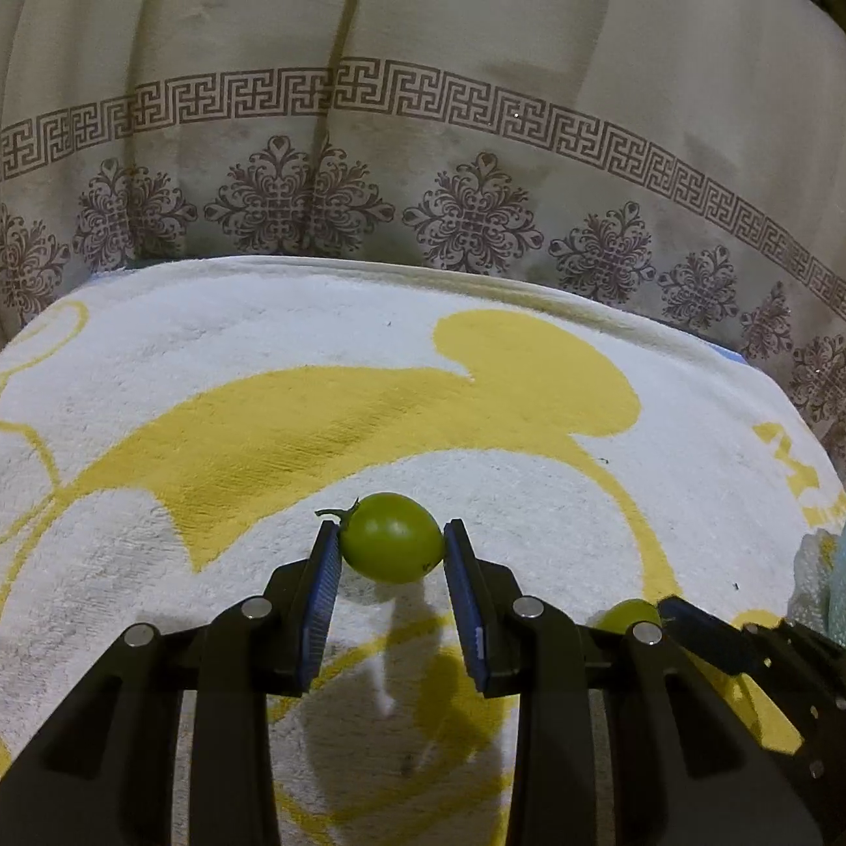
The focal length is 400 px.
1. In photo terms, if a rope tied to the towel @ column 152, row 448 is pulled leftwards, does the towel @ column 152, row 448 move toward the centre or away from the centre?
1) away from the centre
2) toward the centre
1)
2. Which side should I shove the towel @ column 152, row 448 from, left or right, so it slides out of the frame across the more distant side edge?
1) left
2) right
1)
